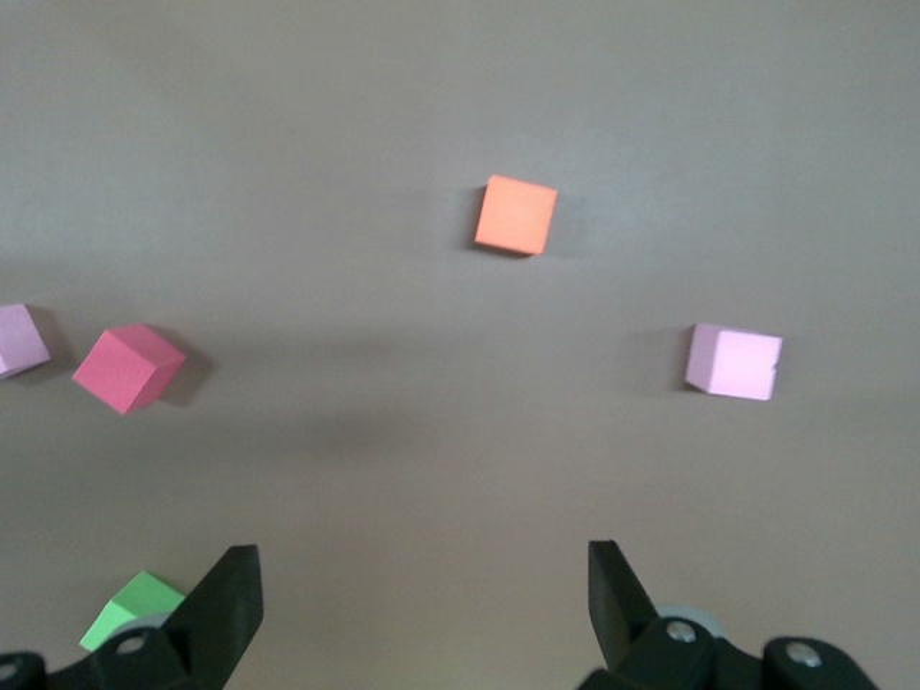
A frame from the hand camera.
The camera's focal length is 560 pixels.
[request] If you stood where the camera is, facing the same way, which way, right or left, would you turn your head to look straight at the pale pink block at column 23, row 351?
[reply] left
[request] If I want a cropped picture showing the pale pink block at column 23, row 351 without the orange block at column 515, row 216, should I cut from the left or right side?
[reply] right
